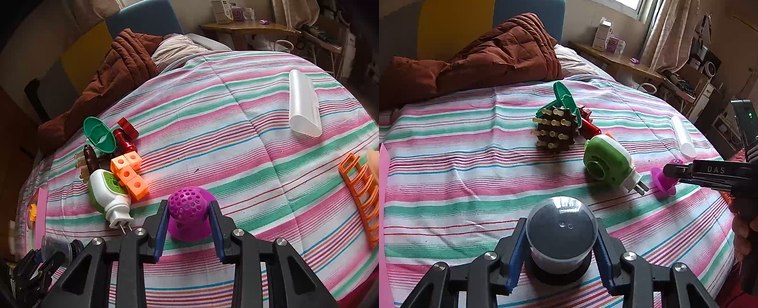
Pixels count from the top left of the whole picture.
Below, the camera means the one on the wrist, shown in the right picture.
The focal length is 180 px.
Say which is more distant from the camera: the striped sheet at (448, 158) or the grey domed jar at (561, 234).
The striped sheet.
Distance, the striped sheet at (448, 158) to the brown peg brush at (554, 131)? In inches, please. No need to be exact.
6 in.
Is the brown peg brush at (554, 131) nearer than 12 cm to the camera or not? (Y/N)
N.
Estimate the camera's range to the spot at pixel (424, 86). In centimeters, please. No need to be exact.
24 cm.
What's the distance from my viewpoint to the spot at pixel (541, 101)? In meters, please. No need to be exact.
0.34 m.
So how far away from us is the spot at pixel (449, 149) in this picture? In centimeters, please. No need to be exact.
19 cm.
